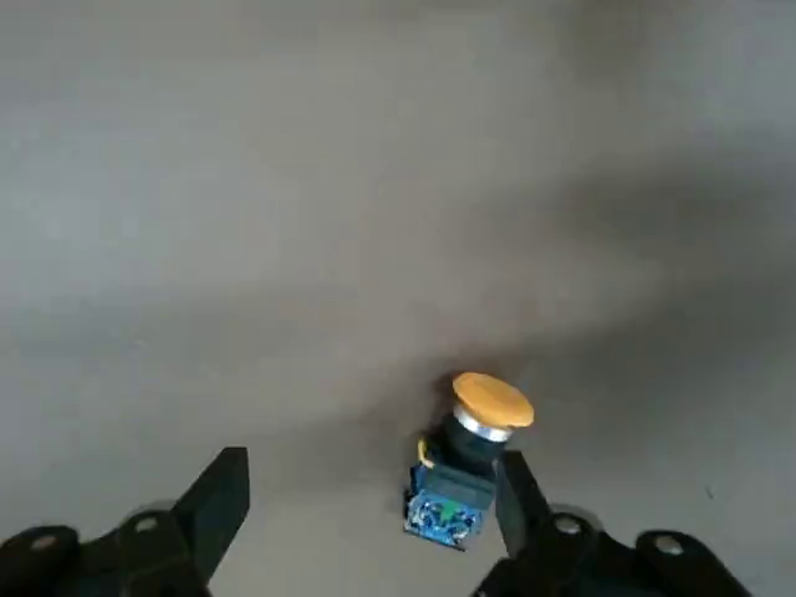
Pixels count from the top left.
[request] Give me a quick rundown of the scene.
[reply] A part with an orange-yellow mushroom-shaped cap, a silvery ring, a dark body and a blue base is lying on a plain grey surface. Two black gripper fingers come in from the bottom corners, with the part close to the right one. The rest of the surface is mostly empty, with some soft shadows.
[request] What's the distance from my viewpoint to the point at pixel column 467, row 460? Reply in plain English.
[reply] Roughly 0.212 m.
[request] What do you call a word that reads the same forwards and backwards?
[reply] A palindrome
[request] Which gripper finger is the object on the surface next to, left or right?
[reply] It's right next to the right gripper finger.
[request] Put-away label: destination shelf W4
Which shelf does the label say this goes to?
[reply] Shelf W4
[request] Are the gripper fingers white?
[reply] No, they're black.
